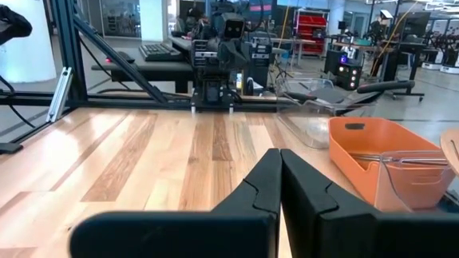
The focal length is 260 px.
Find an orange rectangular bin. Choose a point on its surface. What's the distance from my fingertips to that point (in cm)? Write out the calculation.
Where the fingertips would meet: pixel (281, 159), depth ≈ 10.9 cm
Orange rectangular bin: pixel (373, 136), depth ≈ 55.4 cm
Forward = object depth - fingertip depth = 55.4 - 10.9 = 44.5 cm
Right of the fingertips ≈ 23.8 cm
Down from the fingertips ≈ 2.7 cm
Distance = √(forward² + right² + down²) = √(44.5² + 23.8² + 2.7²) = 50.5 cm
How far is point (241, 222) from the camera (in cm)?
3.5
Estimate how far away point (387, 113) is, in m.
3.77
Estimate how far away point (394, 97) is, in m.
4.71
